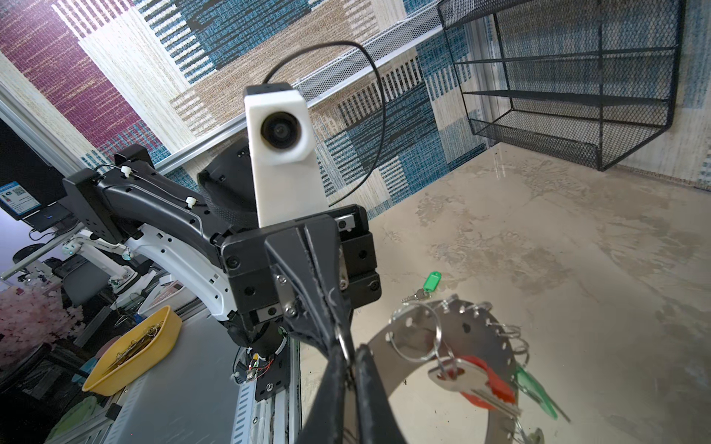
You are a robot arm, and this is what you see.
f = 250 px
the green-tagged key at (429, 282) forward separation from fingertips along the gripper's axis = 31.7 cm
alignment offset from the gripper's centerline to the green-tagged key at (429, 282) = right: 15.5 cm, then down: 23.3 cm
